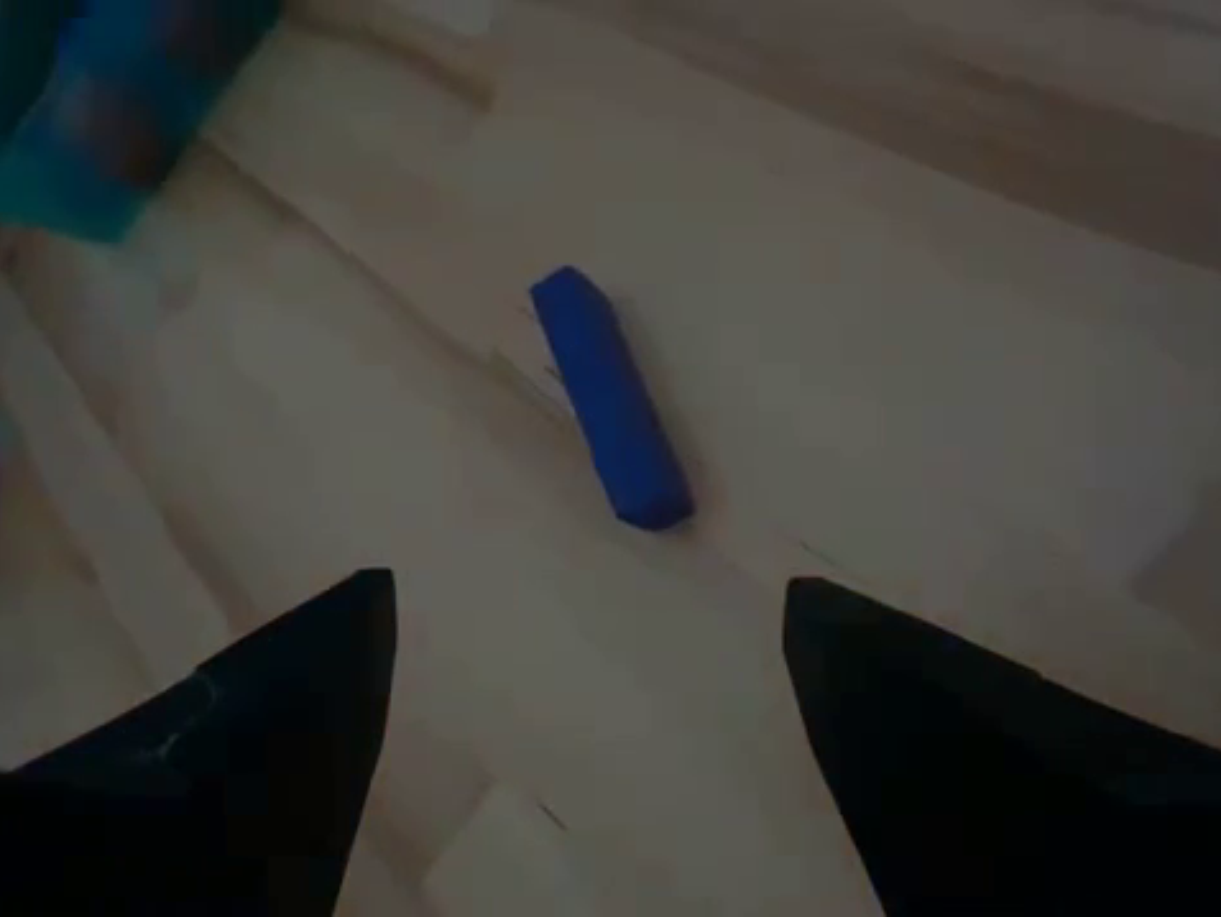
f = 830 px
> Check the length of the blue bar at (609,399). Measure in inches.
That's around 3.2in.
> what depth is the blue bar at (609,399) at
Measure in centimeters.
Maybe 22.2cm.
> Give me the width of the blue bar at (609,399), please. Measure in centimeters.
The blue bar at (609,399): about 2.0cm.
